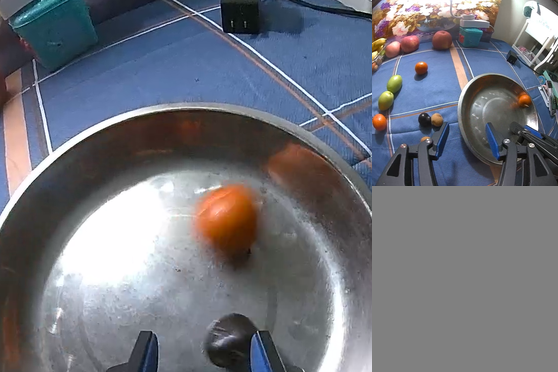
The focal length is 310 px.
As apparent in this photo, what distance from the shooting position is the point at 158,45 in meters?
0.30

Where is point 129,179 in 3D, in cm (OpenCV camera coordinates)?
(-3.7, -0.5, 20.3)

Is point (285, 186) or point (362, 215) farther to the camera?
point (285, 186)

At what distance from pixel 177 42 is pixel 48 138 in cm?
15.9

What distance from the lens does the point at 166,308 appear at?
15.6 centimetres

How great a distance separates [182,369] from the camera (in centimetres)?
13.6

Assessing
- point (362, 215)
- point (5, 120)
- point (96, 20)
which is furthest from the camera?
point (96, 20)

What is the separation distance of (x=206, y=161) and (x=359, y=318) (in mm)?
128

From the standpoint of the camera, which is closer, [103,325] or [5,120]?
[103,325]

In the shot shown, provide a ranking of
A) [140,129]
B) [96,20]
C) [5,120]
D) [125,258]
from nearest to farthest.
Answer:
1. [125,258]
2. [140,129]
3. [5,120]
4. [96,20]

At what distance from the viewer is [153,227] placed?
0.607 feet

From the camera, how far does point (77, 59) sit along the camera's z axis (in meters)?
0.32

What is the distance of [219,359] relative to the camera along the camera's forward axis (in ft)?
0.43

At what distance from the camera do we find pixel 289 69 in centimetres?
24.9

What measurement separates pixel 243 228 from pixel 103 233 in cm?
8.9

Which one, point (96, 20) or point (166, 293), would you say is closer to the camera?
point (166, 293)

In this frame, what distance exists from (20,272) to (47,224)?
0.117ft

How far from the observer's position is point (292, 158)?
0.555 ft

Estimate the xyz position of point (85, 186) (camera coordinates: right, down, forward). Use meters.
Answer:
(-0.066, -0.002, 0.198)

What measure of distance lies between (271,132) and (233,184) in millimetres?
40

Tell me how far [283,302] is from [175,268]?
2.46 inches

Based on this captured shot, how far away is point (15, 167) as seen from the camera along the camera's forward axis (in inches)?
9.49

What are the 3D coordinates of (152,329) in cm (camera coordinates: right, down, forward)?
(-1.9, 7.5, 15.1)
